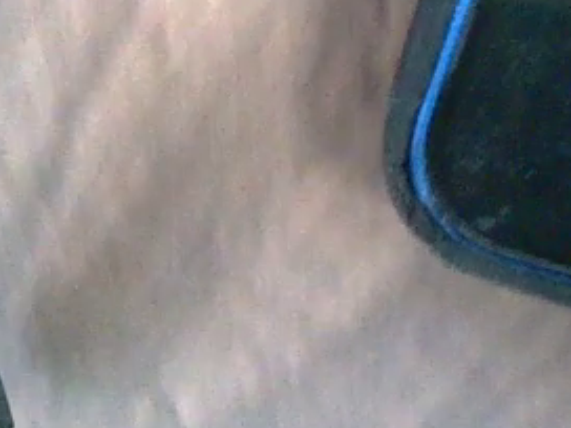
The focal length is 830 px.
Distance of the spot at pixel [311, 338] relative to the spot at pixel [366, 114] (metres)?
approximately 0.029 metres

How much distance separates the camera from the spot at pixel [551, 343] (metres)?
approximately 0.093 metres

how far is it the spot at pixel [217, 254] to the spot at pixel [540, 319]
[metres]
approximately 0.037 metres

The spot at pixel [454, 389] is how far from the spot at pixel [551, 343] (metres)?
approximately 0.013 metres

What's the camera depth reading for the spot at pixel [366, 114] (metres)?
approximately 0.085 metres

